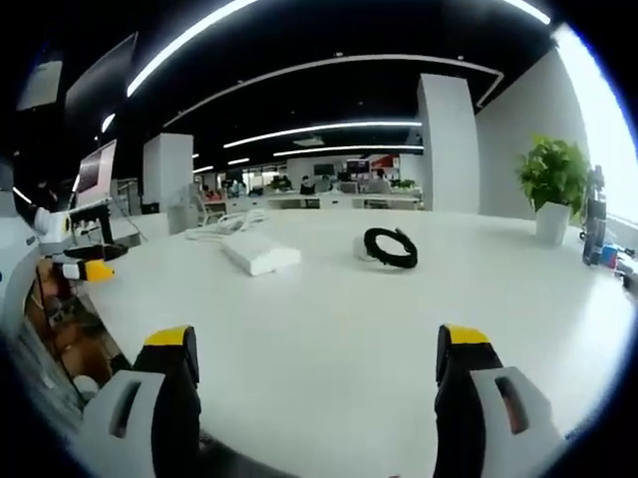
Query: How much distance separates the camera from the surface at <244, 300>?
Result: Roughly 0.25 metres.
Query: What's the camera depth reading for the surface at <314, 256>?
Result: Roughly 0.41 metres.
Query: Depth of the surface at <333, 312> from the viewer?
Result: Roughly 0.23 metres.
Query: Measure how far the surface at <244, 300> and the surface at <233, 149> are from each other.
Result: Roughly 5.66 metres.
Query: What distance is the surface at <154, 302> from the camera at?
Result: Roughly 0.23 metres.
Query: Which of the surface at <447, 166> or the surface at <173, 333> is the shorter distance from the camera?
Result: The surface at <173, 333>.
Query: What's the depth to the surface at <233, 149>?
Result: Roughly 4.91 metres.
